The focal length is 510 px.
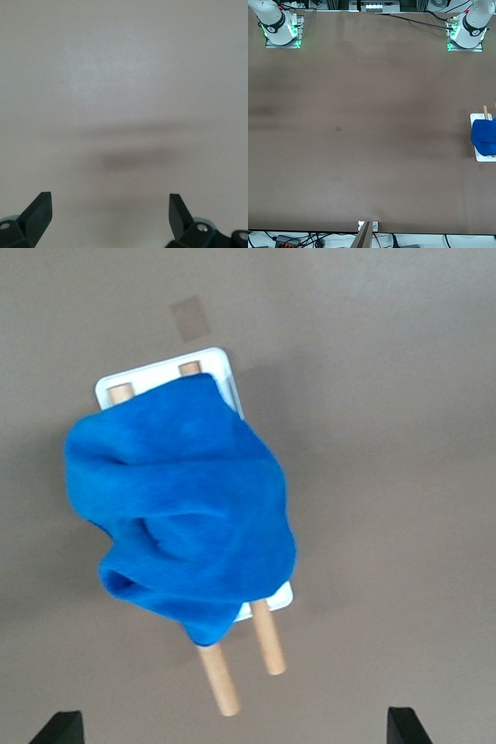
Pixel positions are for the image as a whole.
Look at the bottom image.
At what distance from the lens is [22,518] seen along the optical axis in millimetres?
433

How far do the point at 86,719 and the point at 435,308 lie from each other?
496 millimetres

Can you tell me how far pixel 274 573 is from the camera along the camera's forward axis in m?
0.35

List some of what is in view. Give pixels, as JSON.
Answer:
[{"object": "rack", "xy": [165, 371]}]

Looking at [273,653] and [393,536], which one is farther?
[393,536]

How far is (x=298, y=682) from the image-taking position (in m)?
0.52

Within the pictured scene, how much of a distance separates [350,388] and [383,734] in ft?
1.25

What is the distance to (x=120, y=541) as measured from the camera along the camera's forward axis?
30.8 cm

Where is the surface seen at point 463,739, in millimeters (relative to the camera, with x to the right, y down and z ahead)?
(251, 283, 566)

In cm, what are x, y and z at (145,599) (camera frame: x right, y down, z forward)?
(-6.1, 6.3, 30.9)

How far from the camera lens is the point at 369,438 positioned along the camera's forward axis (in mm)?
451

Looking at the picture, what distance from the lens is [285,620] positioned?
19.36 inches

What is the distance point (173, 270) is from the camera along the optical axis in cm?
39.6

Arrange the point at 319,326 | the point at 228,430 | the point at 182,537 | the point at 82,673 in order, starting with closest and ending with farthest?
the point at 182,537
the point at 228,430
the point at 319,326
the point at 82,673

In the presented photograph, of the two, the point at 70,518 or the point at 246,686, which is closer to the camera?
the point at 70,518

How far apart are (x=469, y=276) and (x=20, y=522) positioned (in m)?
0.42

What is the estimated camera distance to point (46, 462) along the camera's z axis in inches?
16.67

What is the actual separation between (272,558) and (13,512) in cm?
22.7
